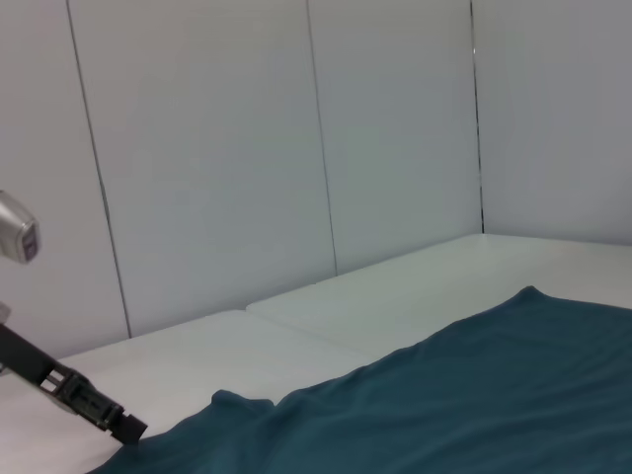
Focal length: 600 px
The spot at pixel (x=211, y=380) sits 698 mm from the camera.
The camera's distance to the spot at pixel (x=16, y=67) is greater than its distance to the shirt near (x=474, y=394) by 225 mm.
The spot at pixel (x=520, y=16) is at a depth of 1149 mm.
